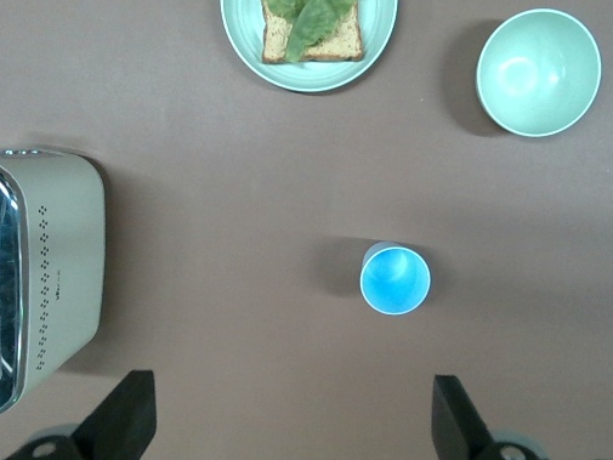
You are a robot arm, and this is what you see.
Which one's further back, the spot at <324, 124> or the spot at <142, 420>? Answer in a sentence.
Of the pair the spot at <324, 124> and the spot at <142, 420>, the one farther out is the spot at <324, 124>.
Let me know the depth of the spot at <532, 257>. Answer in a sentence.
The spot at <532, 257> sits 0.588 m from the camera.
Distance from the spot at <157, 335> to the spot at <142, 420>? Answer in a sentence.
From the spot at <142, 420> to the spot at <157, 335> it is 0.511 m.
